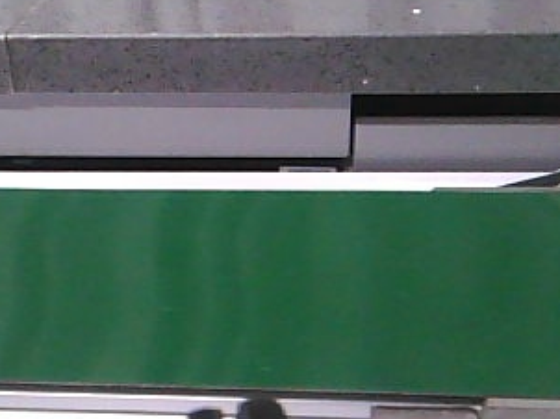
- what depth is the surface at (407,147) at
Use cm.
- 61.5 cm or so.
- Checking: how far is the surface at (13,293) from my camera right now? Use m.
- Its depth is about 0.350 m.
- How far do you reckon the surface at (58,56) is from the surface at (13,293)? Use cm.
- ~26.0 cm
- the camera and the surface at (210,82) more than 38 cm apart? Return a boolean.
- True
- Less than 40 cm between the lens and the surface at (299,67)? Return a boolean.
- False
